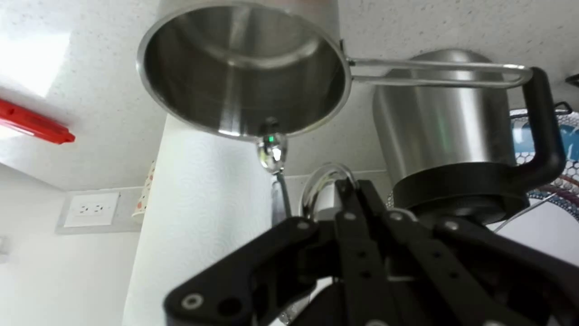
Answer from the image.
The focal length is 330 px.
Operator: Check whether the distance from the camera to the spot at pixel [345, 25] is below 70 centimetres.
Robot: Yep
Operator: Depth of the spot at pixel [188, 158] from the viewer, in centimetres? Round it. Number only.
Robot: 32
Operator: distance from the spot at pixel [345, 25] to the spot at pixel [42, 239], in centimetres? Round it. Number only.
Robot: 88
